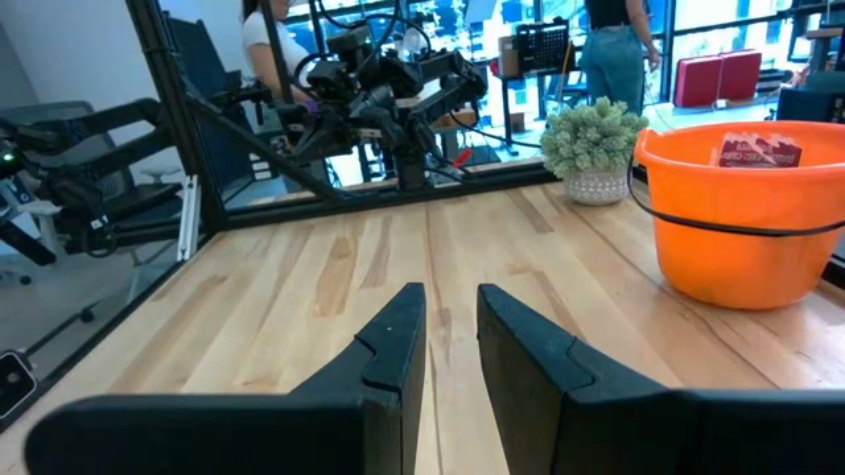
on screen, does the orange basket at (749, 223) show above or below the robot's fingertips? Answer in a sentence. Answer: In the 2D image, the orange basket at (749, 223) is above the robot's fingertips.
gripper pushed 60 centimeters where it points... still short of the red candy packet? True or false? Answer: false
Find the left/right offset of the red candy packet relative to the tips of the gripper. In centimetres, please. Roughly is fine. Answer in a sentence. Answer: The left/right gap between the gripper fingers and the red candy packet measures 30 centimeters to the right.
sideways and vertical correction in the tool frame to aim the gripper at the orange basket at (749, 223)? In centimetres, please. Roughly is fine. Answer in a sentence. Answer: Aligning the claw with the orange basket at (749, 223) in the gripper's own frame takes 23 centimeters to the right and 4 centimeters down.
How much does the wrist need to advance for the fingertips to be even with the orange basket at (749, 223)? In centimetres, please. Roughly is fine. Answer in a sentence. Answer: Ignoring sideways offset, the orange basket is ahead of the fingertips along the gripper's axis by 19 centimeters.
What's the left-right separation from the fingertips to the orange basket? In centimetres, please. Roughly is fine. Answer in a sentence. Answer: Taken left-right from the claw, the orange basket is located 23 centimeters to the right.
